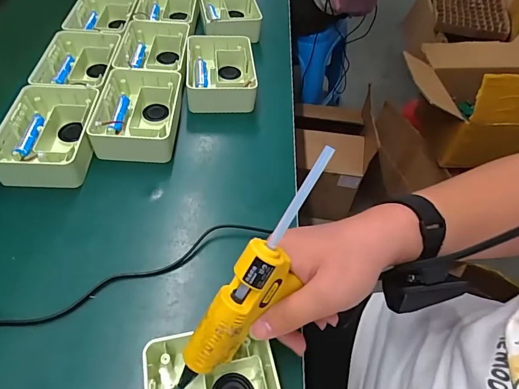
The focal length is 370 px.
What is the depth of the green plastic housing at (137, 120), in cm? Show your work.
Opposite edges: (91, 117), (179, 116)
Physical size ≈ 12.6 cm
Size in the image = sqrt((179 - 91)^2 + (117 - 116)^2) = 88 px
Depth = focal length * physical size / size in the image = 370 * 12.6 / 88 = 53.0 cm
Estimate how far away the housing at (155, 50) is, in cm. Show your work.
Opposite edges: (120, 42), (186, 49)
Physical size ≈ 11.0 cm
Size in the image = sqrt((186 - 120)^2 + (49 - 42)^2) = 66 px
Depth = focal length * physical size / size in the image = 370 * 11.0 / 66 = 61.7 cm
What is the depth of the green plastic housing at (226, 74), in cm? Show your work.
Opposite edges: (221, 36), (221, 113)
Physical size ≈ 12.5 cm
Size in the image = 113 - 36 = 77 px
Depth = focal length * physical size / size in the image = 370 * 12.5 / 77 = 60.1 cm
